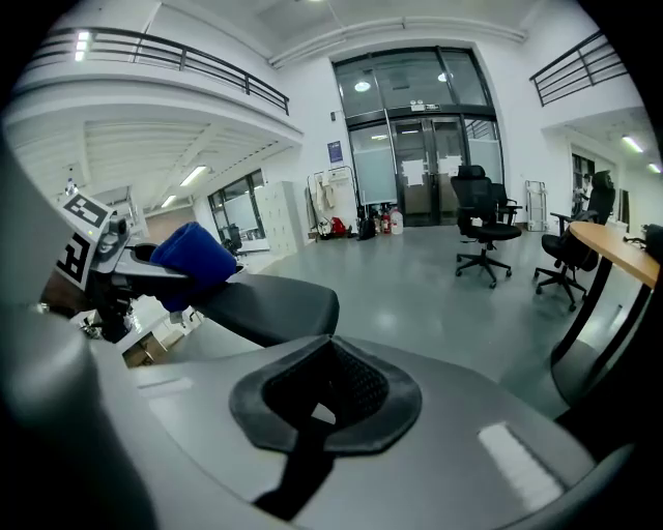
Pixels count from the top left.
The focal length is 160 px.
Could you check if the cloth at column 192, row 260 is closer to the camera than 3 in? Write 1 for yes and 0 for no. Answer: 0
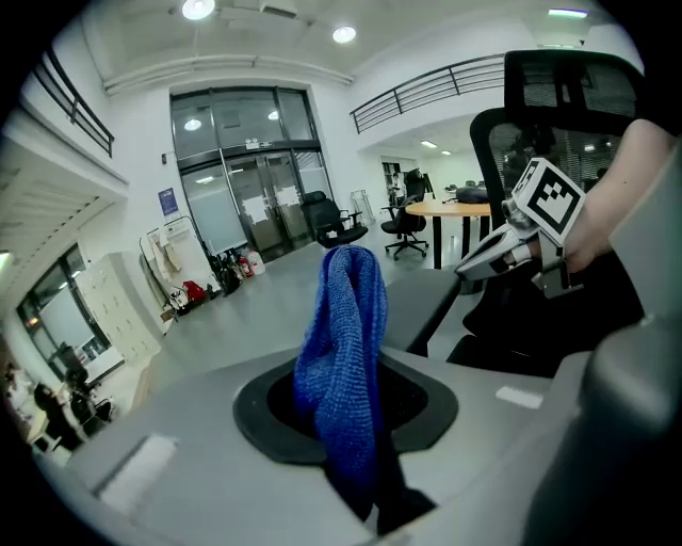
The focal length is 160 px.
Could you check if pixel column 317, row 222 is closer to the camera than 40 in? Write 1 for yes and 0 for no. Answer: 0
